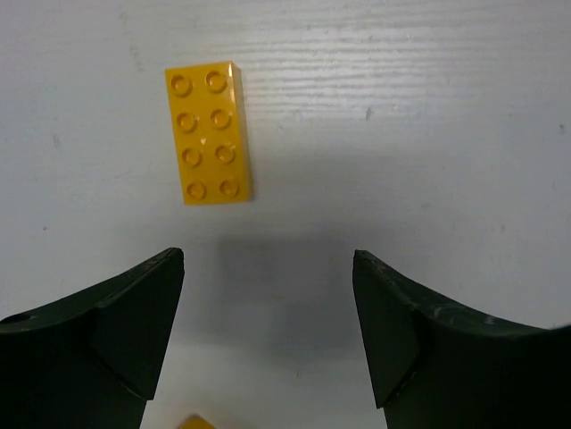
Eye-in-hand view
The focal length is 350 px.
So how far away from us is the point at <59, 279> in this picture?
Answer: The z-distance from the camera to the point at <59, 279> is 211 mm.
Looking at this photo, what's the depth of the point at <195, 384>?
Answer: In this image, the depth of the point at <195, 384> is roughly 220 mm.
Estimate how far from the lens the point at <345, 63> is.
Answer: Seen from the camera, the point at <345, 63> lies at a depth of 167 mm.
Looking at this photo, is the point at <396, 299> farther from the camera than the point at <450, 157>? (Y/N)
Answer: N
